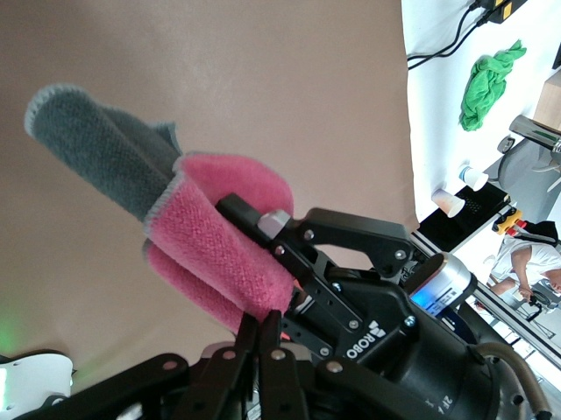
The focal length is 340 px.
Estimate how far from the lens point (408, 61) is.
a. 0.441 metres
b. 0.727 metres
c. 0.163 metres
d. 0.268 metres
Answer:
b.
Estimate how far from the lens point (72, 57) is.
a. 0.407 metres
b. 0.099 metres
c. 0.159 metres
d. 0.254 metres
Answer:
a.
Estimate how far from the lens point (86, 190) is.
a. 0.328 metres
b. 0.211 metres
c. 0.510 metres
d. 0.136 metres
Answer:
c.
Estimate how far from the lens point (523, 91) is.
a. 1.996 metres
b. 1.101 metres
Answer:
b.
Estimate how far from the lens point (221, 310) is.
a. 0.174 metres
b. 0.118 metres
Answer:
a.
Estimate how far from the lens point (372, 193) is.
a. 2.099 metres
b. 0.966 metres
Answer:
b.
